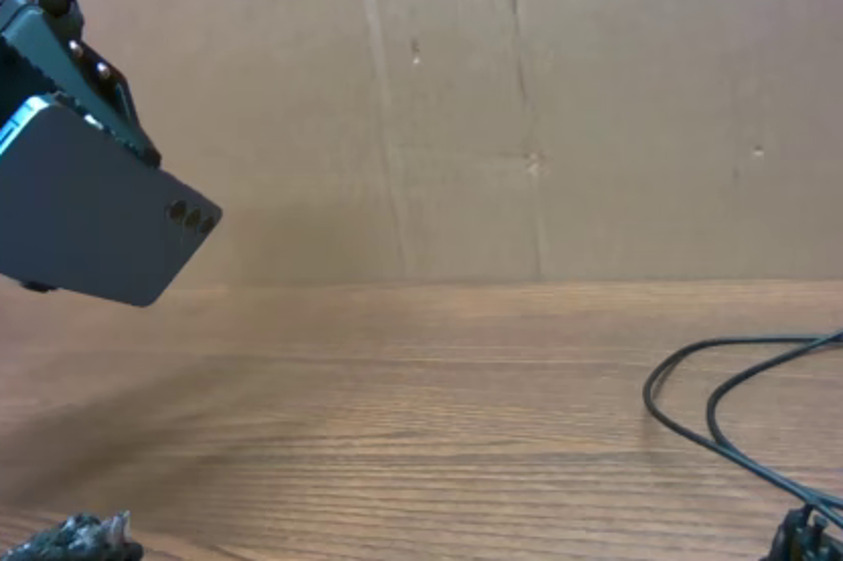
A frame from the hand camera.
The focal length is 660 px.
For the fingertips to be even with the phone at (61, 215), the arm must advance 20.3 cm.
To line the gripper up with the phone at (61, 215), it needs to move 17.0 cm left.
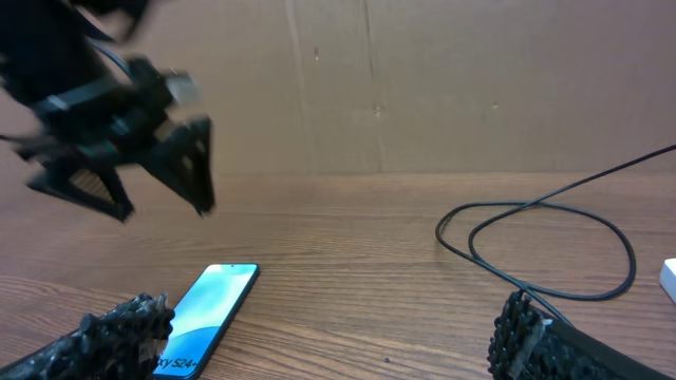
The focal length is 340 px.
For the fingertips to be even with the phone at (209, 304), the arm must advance 21.9 cm.
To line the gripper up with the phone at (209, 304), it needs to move 14.1 cm left.
